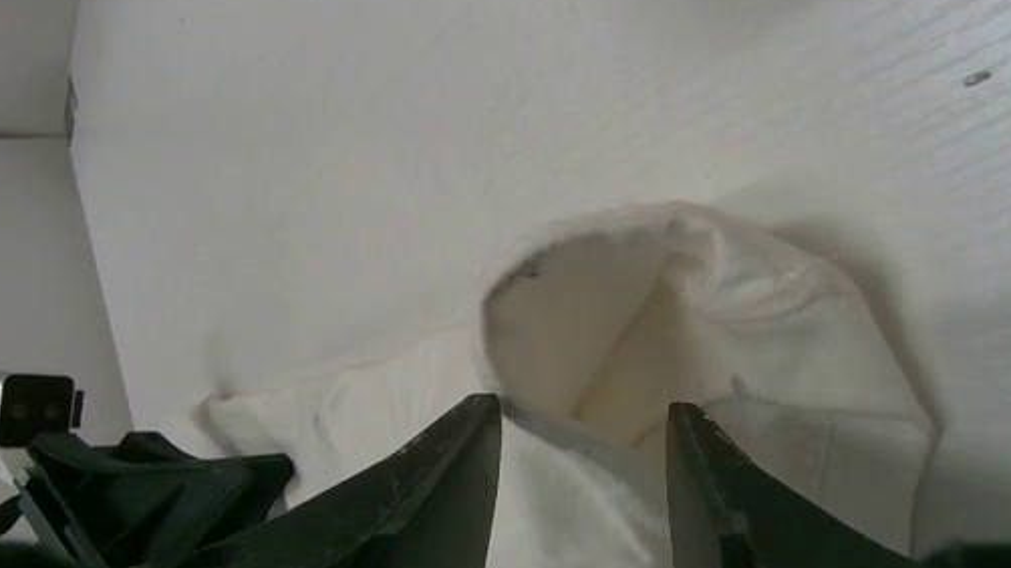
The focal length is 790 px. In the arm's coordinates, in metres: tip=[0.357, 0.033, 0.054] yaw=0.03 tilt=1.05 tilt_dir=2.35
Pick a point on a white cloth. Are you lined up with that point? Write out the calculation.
White cloth: at (633, 313)
Spot straight below the gripper: (703, 394)
Error right in the picture ≈ -0.014 m
Error up in the picture ≈ 0.017 m
Picture right, in the arm's axes = (cos(yaw), sin(yaw)) = (cos(0.03), sin(0.03)) = (1.000, 0.030)
Picture up, in the arm's axes = (-sin(yaw), cos(yaw)) = (-0.030, 1.000)
Move = error right * picture right + error up * picture up = -0.014 * (1.000, 0.030) + 0.017 * (-0.030, 1.000) = (-0.015, 0.017) m
Target = tip + move = (0.357, 0.033) + (-0.015, 0.017) = (0.342, 0.050) m
Length of the move = sqrt((-0.015)^2 + 0.017^2) = 0.023 m
Lined up (within 0.02 m)? 0.023 >= 0.02, so no
